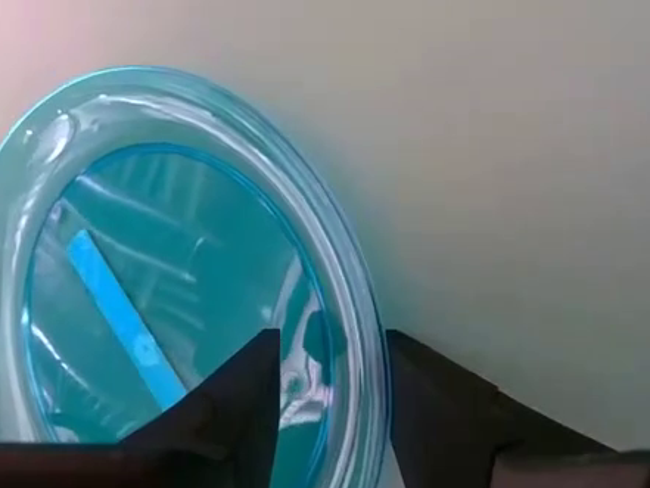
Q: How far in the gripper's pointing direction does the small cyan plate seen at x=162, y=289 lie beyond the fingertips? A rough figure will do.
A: Around 3 cm to go.
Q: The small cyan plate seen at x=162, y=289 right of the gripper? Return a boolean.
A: false
